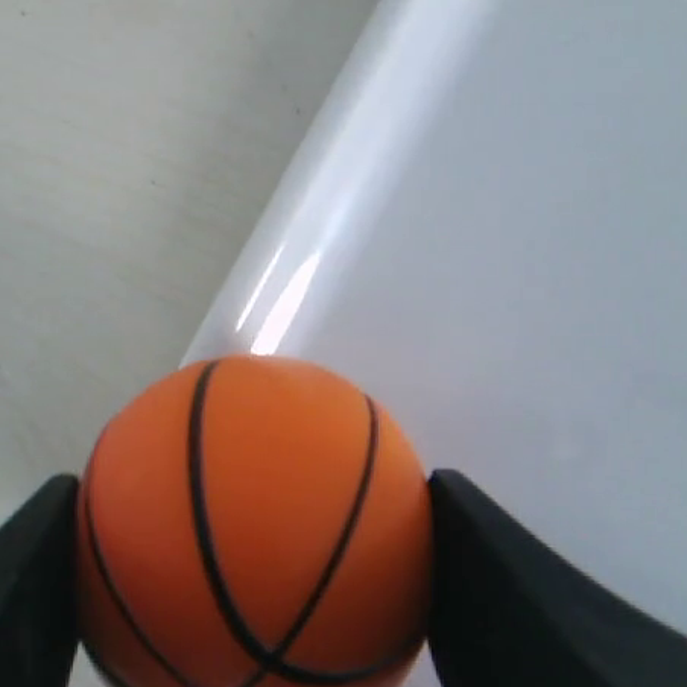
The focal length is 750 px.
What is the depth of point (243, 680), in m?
0.088
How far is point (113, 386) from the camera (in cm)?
16.1
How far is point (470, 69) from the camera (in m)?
0.150
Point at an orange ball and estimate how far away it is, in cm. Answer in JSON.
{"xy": [253, 561], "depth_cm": 8.9}
